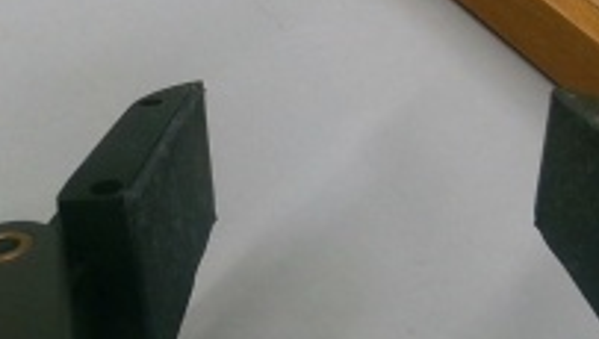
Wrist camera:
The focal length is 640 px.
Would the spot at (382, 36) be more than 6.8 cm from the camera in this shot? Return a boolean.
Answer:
true
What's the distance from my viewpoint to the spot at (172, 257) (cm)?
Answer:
8.5 cm
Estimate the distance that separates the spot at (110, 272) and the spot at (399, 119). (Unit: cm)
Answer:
9.7 cm
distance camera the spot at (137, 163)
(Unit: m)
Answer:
0.079 m
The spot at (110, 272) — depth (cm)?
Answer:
7.4 cm
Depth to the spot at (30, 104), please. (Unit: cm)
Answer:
15.3 cm
